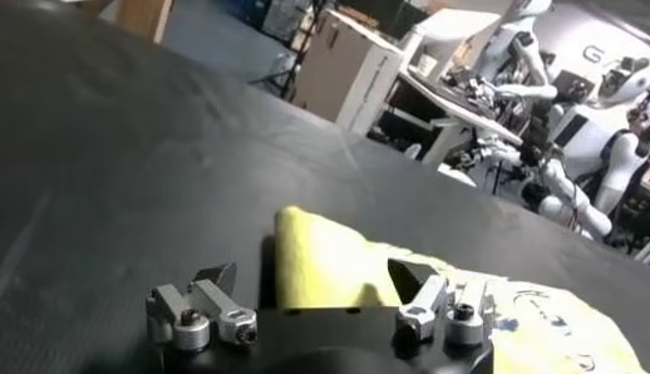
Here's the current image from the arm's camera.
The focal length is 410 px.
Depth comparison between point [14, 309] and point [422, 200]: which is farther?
point [422, 200]

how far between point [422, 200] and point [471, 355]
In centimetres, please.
34.9cm

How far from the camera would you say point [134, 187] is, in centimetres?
25.9cm

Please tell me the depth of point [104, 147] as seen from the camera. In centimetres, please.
27.9cm

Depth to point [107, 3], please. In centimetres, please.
95.5cm

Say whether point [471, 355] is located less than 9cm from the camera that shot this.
no

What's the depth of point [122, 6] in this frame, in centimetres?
99.8cm

